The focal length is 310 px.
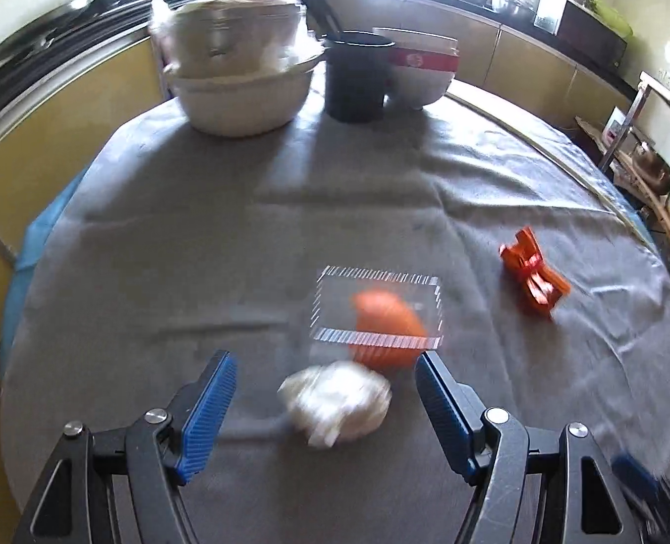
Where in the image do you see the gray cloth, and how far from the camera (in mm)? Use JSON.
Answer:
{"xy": [176, 258], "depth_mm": 208}

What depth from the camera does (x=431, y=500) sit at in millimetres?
133

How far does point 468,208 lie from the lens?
26.5 centimetres

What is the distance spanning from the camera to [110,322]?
0.567 feet

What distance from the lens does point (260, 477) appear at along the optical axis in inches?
5.34

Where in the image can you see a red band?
(422,62)

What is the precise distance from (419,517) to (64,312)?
0.947 ft

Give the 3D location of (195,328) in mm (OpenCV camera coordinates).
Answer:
(-91, 37, 180)

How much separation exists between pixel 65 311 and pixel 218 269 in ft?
0.460

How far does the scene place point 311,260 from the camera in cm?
21.7

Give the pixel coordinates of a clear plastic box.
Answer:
[377, 308]

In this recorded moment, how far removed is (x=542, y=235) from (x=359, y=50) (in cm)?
27.5

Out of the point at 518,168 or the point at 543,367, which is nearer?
the point at 543,367

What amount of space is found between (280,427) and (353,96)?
0.337 meters

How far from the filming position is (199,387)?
3.52 inches

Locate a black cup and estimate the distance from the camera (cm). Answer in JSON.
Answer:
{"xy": [357, 78], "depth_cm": 29.5}

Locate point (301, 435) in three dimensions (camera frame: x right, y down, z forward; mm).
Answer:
(-18, 91, 152)

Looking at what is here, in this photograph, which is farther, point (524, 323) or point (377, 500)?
point (524, 323)

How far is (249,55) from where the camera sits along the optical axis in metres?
0.224

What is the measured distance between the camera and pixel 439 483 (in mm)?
139

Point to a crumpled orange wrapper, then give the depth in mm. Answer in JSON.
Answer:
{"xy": [534, 273], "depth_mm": 204}

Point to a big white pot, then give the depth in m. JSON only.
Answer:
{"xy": [241, 95], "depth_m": 0.250}

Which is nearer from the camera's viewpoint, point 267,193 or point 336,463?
point 336,463
